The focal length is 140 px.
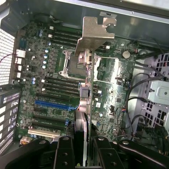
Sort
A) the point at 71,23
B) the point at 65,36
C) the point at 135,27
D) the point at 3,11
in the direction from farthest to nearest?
1. the point at 65,36
2. the point at 71,23
3. the point at 135,27
4. the point at 3,11

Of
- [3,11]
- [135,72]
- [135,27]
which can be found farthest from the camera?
[135,72]

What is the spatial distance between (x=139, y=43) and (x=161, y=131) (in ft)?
0.73

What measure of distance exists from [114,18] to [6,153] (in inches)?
14.85

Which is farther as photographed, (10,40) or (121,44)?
(121,44)

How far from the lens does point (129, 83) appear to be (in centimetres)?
37.8

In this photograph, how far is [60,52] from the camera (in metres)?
0.36

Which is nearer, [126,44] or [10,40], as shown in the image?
[10,40]

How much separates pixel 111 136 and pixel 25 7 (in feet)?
1.22

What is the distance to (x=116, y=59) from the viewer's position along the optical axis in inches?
12.78

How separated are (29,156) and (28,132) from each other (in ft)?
1.01

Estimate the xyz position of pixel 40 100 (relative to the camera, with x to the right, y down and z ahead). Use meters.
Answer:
(-0.119, 0.042, 0.363)

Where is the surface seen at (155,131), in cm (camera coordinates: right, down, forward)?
(15.5, 10.3, 31.1)

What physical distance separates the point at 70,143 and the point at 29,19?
303 millimetres

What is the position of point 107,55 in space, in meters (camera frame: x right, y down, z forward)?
(0.059, -0.076, 0.367)

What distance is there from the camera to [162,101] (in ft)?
1.00

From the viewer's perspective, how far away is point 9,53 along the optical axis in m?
0.30

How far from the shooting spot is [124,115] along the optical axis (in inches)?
15.49

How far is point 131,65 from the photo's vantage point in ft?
1.24

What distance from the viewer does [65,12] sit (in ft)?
0.87

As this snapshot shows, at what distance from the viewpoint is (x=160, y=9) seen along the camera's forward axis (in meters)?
0.22

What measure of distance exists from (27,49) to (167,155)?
412 mm

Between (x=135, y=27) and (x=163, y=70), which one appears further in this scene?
(x=163, y=70)
